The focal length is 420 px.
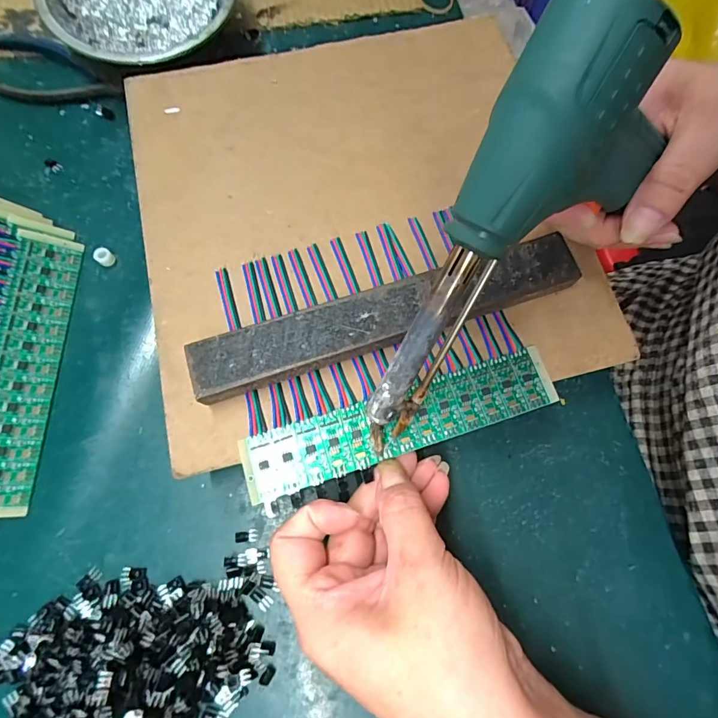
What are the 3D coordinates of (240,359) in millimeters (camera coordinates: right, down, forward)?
(-57, 0, 212)

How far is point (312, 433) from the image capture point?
0.712ft

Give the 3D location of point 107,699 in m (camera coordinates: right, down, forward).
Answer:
(-0.117, 0.160, 0.209)

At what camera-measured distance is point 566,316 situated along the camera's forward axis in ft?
0.765

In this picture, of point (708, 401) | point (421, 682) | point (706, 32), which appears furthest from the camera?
point (706, 32)

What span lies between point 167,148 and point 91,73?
0.387 ft

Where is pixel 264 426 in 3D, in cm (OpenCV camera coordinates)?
(-4.7, 3.5, 21.9)

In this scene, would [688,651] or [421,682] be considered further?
[688,651]

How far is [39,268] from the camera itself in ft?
0.886

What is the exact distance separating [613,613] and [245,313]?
260mm

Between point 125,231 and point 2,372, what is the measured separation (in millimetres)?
109

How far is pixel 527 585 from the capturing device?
22.8cm

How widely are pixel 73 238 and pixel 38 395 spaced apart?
10.3 cm

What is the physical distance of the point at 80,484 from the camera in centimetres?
24.7

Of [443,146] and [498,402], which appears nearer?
[498,402]

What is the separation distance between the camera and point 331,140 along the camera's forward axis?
0.871 ft

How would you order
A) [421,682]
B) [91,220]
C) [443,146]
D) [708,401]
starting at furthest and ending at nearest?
[91,220]
[443,146]
[708,401]
[421,682]

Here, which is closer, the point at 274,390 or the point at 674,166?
the point at 674,166

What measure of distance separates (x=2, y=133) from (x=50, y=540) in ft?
0.908

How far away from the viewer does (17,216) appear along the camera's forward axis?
27.4cm

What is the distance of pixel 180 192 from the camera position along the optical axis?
258mm

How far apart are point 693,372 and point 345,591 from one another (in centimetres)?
20.7

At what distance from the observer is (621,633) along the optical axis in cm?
22.0
